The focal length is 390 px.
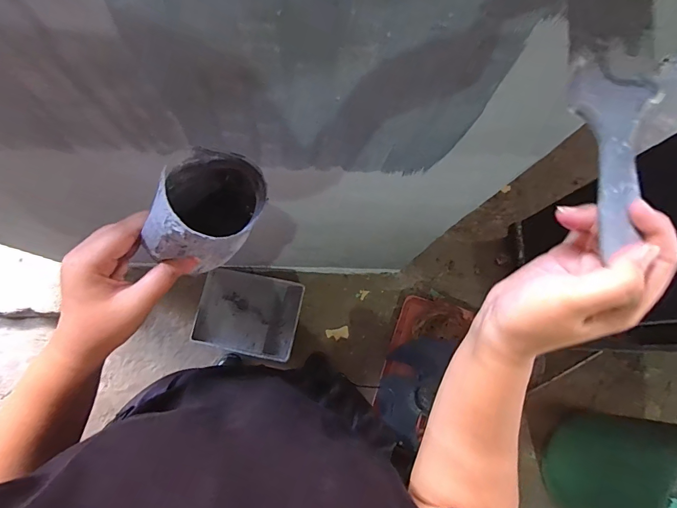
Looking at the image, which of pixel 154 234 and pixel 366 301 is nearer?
pixel 154 234

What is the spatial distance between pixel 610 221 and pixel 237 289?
134.2cm

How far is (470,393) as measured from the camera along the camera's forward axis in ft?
1.089

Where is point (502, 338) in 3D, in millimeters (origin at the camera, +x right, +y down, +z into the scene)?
(122, 63, 293)

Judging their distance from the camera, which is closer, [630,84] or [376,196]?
[630,84]

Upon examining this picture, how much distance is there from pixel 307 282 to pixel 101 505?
1.296 metres

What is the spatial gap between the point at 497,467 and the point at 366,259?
1.186m

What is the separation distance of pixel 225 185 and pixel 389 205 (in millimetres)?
1143

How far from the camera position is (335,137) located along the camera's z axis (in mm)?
527

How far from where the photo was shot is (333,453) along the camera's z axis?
0.312 m

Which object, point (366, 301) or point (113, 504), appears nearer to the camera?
point (113, 504)

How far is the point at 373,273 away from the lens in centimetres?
151.2

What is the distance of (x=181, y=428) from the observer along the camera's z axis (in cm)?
29.6

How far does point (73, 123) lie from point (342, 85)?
1.253 ft

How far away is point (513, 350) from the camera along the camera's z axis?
295 millimetres

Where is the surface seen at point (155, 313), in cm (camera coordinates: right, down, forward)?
(-69.7, 22.6, 147.0)

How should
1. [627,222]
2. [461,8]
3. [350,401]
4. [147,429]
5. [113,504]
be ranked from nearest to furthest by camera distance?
[113,504] → [627,222] → [147,429] → [461,8] → [350,401]

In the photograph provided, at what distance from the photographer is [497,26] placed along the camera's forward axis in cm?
33.4

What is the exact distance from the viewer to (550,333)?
27.2 centimetres

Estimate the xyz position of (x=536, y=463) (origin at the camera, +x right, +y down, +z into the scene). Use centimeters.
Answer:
(71.0, 75.2, 141.3)

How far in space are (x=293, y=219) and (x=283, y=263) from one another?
179mm

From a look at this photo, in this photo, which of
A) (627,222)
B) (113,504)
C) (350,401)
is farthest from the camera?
(350,401)

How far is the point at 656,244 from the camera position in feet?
0.807
